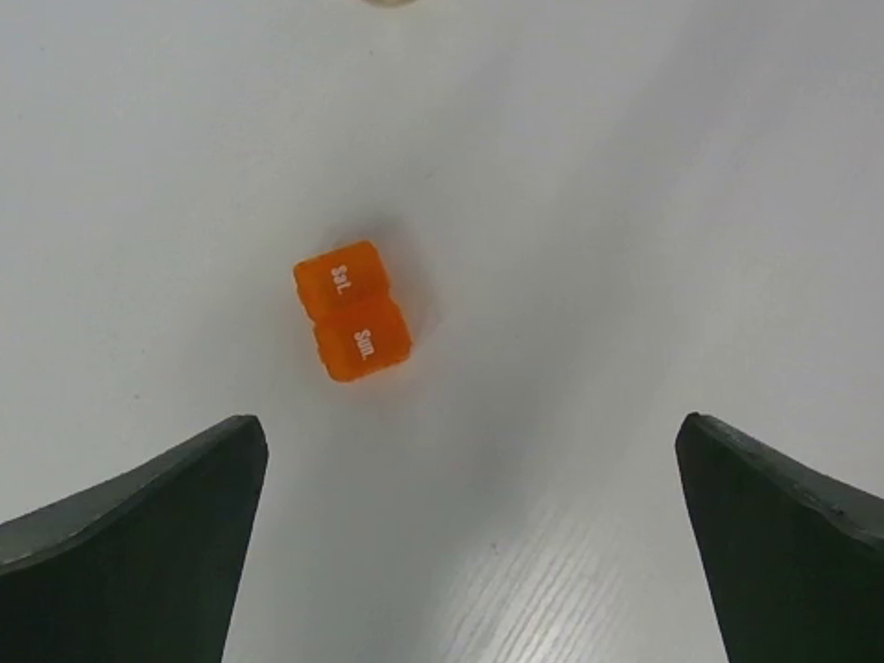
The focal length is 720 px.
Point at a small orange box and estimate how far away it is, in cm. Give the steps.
Pixel: (362, 338)
Edge pixels: (322, 354), (404, 321)
Apparent span = √((404 − 322)² + (354 − 321)²) = 88 px
Actual span ≈ 4.0 cm
Distance from the camera = focal length × actual span ÷ apparent span = 720 × 4.0 ÷ 88 = 32.7 cm
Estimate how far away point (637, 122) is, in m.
0.38
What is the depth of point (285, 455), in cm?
33.8
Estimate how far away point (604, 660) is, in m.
0.33
